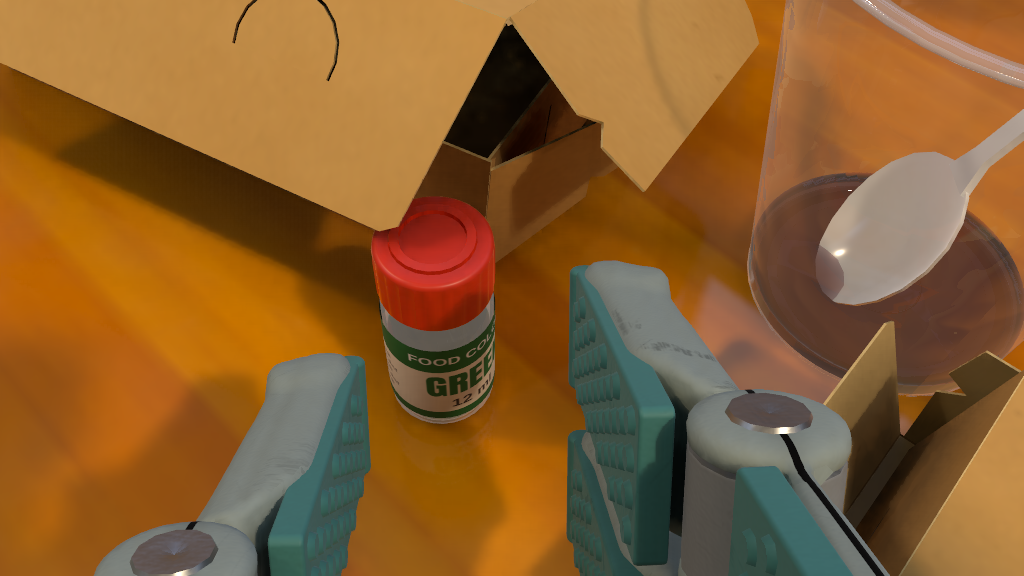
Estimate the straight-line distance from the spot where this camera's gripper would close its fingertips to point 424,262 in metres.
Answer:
0.055

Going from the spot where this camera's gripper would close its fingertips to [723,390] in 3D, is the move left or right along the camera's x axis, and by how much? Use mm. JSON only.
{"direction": "right", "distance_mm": 27}

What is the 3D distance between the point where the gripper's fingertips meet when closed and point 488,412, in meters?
0.086

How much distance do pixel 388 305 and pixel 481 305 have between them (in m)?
0.017

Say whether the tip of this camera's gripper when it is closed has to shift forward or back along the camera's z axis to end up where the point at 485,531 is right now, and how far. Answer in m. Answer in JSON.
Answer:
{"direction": "forward", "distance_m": 0.070}

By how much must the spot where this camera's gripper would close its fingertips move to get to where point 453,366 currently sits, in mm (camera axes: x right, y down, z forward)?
(-6, -8, 64)

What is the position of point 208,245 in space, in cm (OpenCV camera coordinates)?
(-7.5, -1.1, 24.1)

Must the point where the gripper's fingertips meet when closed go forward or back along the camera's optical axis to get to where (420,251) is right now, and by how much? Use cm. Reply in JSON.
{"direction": "forward", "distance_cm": 4.8}

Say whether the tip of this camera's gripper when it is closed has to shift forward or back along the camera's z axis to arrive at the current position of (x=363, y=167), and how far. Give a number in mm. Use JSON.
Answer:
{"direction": "forward", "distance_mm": 46}

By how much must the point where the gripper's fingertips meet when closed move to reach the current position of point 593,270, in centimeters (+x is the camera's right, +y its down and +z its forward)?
(1.7, -2.6, 0.5)

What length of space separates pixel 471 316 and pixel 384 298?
1.7cm

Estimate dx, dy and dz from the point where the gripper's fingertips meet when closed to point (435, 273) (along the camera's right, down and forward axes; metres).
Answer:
(-0.008, -0.026, 0.044)

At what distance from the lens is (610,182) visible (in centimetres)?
25.6

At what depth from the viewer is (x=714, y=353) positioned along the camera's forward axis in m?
0.225

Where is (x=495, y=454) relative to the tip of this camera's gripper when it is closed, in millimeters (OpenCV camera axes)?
(2, 12, 80)

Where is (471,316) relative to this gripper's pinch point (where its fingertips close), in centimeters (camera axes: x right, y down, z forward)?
(-0.2, -1.8, 5.4)

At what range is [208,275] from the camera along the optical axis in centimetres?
23.5

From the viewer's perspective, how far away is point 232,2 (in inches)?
7.11

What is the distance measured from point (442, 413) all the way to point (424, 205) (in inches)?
1.91

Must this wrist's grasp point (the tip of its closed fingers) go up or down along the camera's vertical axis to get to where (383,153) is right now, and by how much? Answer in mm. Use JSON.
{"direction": "up", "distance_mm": 47}
